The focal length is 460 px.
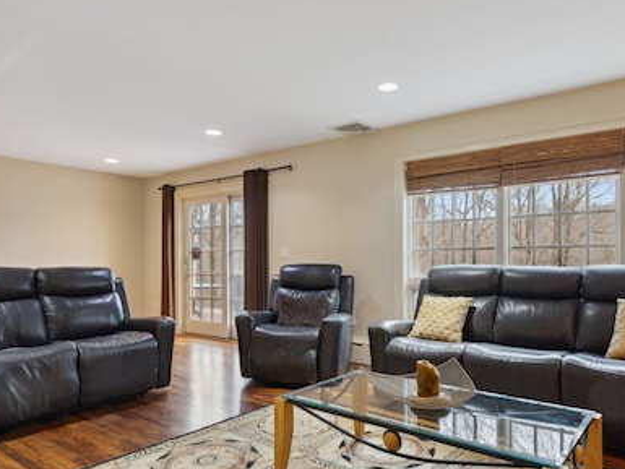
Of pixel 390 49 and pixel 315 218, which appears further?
pixel 315 218

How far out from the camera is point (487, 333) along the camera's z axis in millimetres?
3319

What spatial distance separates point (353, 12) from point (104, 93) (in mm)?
2253

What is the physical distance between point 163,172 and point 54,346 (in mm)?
4146

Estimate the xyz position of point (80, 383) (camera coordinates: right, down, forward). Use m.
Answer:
(-1.59, 1.04, 3.20)

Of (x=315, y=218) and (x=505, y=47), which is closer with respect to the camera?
(x=505, y=47)

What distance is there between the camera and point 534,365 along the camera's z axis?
2625 mm

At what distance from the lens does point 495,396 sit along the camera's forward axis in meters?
2.12

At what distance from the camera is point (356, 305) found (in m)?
4.74

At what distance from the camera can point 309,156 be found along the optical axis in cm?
526

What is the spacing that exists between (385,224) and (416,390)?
2.57 metres

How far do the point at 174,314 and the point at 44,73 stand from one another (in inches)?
160

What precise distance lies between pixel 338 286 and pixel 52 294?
7.89 feet

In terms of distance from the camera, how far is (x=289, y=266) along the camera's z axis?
184 inches

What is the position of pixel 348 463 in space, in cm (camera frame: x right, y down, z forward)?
(19, 119, 229)

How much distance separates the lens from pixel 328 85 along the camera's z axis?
354cm

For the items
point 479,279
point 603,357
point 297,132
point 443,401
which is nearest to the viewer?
point 443,401

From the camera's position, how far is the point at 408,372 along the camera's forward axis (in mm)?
3104

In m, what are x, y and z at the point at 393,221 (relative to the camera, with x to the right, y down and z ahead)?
(0.82, -0.12, 4.49)

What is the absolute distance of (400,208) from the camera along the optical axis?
4461 mm

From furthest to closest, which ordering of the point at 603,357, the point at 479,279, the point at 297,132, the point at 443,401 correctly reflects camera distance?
the point at 297,132, the point at 479,279, the point at 603,357, the point at 443,401

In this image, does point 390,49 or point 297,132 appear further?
point 297,132

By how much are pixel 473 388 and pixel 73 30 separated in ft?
9.77
